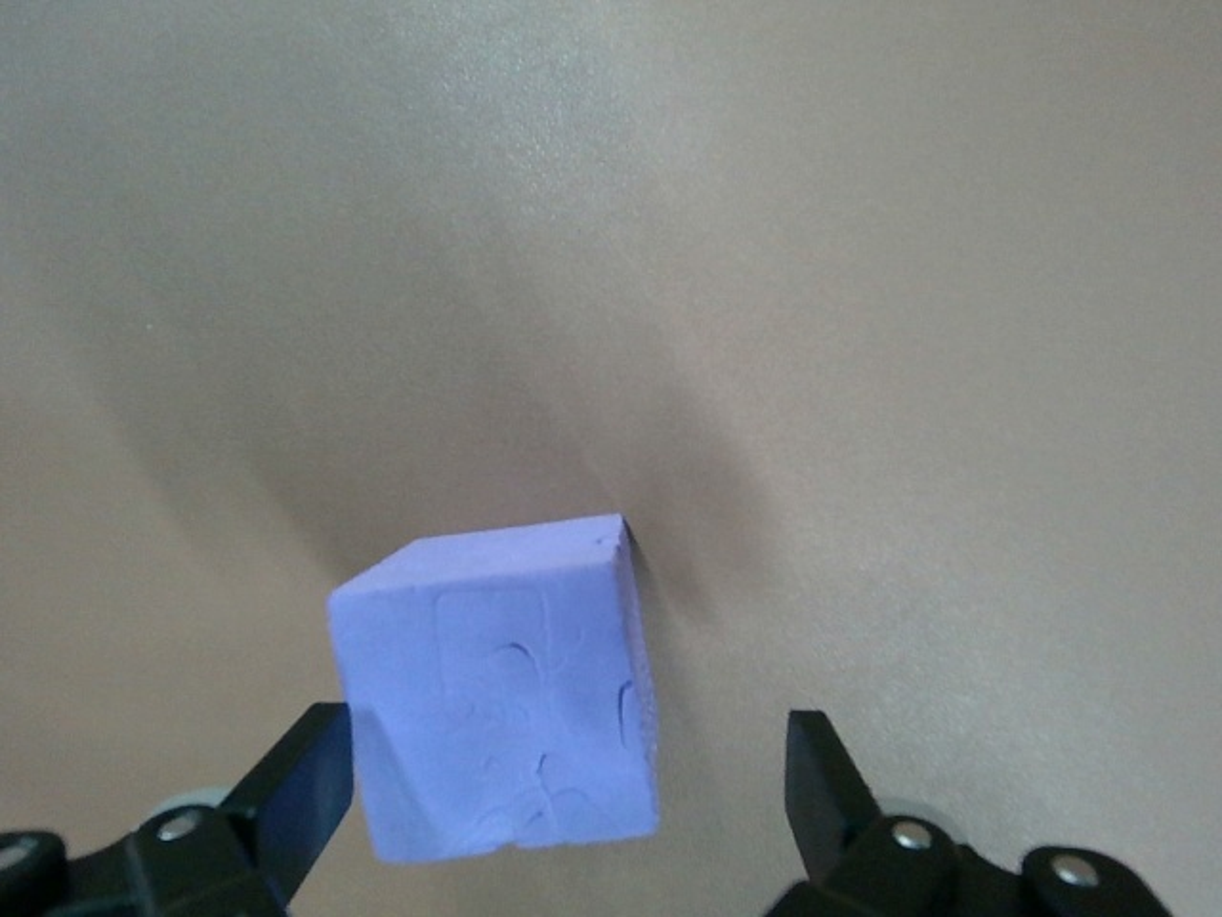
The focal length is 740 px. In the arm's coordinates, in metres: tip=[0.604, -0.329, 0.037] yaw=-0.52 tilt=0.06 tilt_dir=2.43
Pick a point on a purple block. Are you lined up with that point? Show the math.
Purple block: at (501, 696)
Going straight down, the gripper lands at: (570, 746)
Gap right in the image ~ -0.008 m
Gap up in the image ~ 0.022 m
Image right, in the arm's axes = (cos(yaw), sin(yaw)) = (cos(-0.52), sin(-0.52)) = (0.868, -0.497)
Image up, in the arm's axes = (-sin(yaw), cos(yaw)) = (0.497, 0.868)
Move = gap right * image right + gap up * image up = -0.008 * (0.868, -0.497) + 0.022 * (0.497, 0.868) = (0.004, 0.023) m
New position = tip + move = (0.604, -0.329) + (0.004, 0.023) = (0.608, -0.306) m
Length of the move = sqrt(0.004**2 + 0.023**2) = 0.023 m
Lined up (within 0.02 m)? 0.023 >= 0.02, so no
